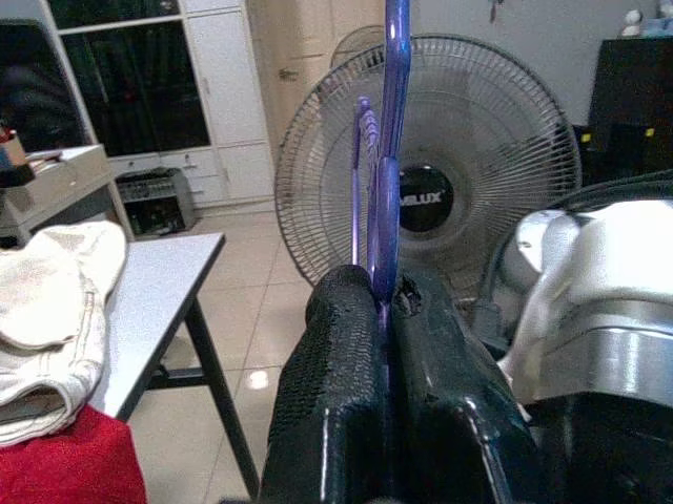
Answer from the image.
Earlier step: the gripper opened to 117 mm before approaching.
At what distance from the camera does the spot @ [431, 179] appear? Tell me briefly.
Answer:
About 57.3 centimetres.
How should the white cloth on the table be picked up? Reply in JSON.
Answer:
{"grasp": "pinch a fold of the fabric", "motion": "lift slowly", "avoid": "dragging the red cloth along"}
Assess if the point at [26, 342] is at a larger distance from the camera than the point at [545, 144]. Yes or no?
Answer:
No
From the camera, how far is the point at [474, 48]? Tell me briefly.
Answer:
Maybe 49.0 centimetres.
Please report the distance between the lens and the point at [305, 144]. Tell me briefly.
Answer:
Estimated at 58.6 centimetres.
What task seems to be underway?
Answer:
Handling a purple hanger
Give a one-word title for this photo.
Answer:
Laundry
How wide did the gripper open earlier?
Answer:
117 mm
